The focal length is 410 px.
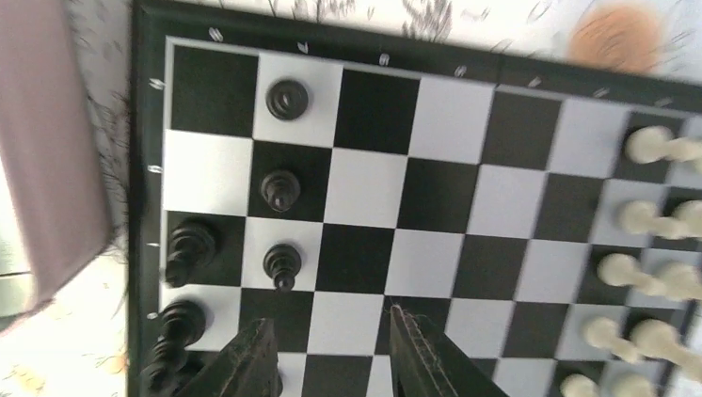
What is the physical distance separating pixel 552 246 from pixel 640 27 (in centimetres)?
10.8

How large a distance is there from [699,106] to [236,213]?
0.689 feet

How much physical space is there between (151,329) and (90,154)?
0.077 metres

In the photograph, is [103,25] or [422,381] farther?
[103,25]

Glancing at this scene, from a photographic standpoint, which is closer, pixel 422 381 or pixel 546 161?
pixel 422 381

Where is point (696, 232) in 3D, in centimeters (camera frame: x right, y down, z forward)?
(16.1, 1.6, 19.4)

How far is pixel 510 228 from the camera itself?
0.611ft

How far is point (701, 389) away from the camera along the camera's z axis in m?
0.258

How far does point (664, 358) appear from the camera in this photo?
0.680 ft

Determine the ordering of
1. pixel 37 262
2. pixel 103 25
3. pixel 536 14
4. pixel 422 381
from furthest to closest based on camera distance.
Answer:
1. pixel 536 14
2. pixel 103 25
3. pixel 37 262
4. pixel 422 381

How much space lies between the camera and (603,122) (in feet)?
0.593

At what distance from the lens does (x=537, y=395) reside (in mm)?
215

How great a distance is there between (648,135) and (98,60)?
0.233 metres

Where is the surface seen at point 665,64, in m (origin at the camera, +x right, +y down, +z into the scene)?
(0.149, -0.064, 0.196)

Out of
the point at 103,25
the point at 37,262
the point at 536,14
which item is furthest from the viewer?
the point at 536,14

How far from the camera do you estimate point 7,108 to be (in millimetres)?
110

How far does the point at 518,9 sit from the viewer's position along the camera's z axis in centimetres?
17.7

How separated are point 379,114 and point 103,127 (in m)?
0.113

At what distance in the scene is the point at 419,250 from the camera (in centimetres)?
18.1

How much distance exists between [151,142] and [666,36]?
23.3 centimetres

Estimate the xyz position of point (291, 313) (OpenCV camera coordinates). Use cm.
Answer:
(-2.7, 5.1, 17.8)

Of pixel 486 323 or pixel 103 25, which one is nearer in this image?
pixel 103 25

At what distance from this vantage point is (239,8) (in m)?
0.157
